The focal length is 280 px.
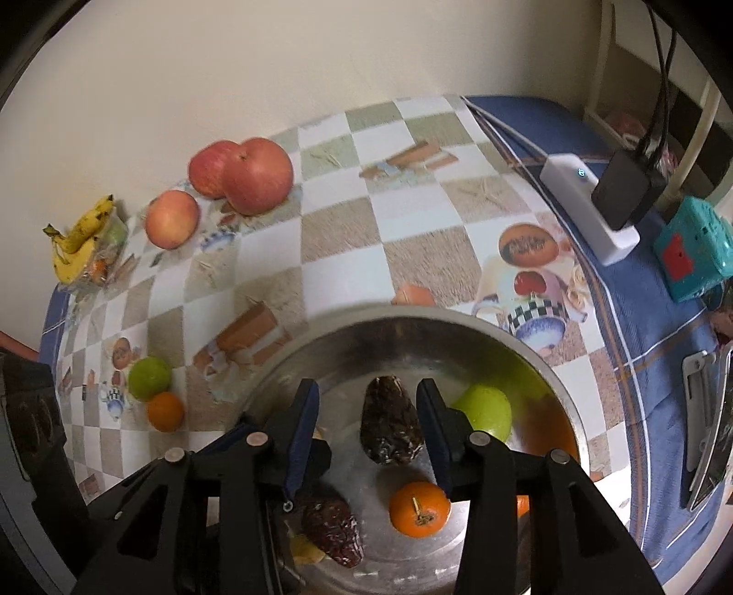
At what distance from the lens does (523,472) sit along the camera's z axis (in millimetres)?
65

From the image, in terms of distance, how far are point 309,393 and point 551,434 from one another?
0.15 meters

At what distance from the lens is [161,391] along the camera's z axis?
0.664 ft

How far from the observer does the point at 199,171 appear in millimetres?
257

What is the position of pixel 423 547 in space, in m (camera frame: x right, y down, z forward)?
(0.039, 0.156, 0.138)

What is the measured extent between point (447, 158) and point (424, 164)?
0.03 meters

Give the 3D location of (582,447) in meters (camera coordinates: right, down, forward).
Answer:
(0.126, 0.077, 0.113)

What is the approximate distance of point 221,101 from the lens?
0.26 metres

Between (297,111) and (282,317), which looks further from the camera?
(297,111)

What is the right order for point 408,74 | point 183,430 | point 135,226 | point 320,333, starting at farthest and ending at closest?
point 135,226 > point 408,74 > point 183,430 > point 320,333

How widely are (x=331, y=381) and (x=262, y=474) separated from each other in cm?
12.2

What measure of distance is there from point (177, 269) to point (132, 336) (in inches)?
4.00

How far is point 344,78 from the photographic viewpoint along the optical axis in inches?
10.65

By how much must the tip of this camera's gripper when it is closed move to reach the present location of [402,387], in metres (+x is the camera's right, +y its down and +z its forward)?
(0.022, 0.007, 0.036)

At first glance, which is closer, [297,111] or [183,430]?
[183,430]

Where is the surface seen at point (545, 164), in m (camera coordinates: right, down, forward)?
(0.177, -0.148, 0.205)

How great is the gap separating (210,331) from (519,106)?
47.8cm

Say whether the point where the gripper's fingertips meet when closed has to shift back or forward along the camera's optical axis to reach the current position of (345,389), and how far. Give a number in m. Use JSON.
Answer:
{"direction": "forward", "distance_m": 0.058}

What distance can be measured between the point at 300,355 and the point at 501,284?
0.483 feet

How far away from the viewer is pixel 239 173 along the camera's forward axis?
0.723 feet

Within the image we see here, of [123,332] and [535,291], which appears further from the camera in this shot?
[123,332]

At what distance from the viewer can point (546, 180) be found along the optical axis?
0.701 feet

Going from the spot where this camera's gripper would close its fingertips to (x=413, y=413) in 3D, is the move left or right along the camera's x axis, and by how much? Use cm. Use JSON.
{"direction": "right", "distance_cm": 2.6}

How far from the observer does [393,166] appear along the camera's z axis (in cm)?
26.1

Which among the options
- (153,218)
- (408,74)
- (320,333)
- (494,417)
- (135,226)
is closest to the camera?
(494,417)

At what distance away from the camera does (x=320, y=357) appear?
0.18m

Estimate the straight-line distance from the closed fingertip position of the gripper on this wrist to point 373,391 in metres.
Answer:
0.04
